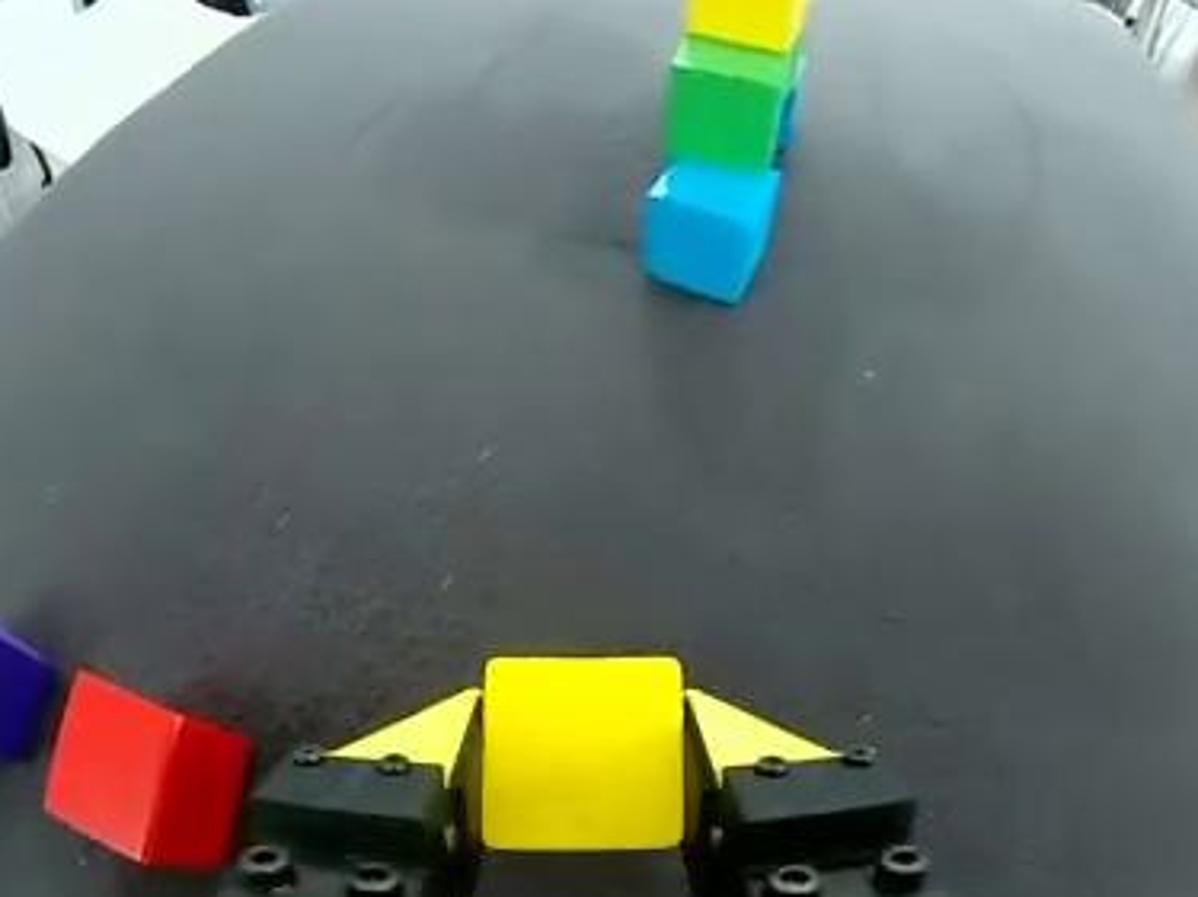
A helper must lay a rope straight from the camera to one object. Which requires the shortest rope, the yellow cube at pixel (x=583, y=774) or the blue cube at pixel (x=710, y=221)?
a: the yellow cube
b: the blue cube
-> a
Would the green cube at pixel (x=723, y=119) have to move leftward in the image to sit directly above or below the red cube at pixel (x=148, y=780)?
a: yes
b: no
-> a
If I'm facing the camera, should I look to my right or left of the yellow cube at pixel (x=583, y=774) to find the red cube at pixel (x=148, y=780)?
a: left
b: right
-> b
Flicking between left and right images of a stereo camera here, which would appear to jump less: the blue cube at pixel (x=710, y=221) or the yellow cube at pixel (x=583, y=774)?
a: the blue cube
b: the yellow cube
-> a
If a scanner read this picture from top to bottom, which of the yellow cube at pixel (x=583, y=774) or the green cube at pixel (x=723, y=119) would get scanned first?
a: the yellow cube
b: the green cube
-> b
